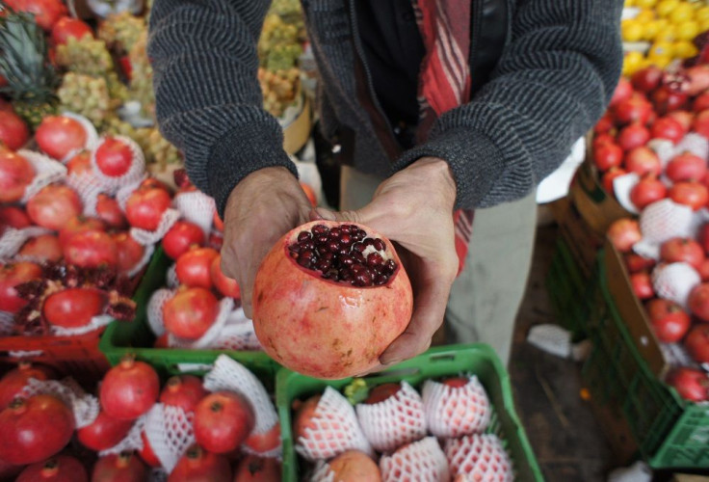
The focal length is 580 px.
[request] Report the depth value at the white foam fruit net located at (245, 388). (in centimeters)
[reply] I'd say 72.1 centimeters.
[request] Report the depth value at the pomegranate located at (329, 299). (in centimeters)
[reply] I'd say 46.0 centimeters.
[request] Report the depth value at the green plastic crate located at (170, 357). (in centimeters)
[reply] I'd say 74.4 centimeters.
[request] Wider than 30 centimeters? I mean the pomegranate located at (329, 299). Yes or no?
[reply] No
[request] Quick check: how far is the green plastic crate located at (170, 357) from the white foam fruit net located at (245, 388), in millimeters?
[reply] Looks like 108 millimeters.
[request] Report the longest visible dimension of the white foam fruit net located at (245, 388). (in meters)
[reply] Approximately 0.136 meters.
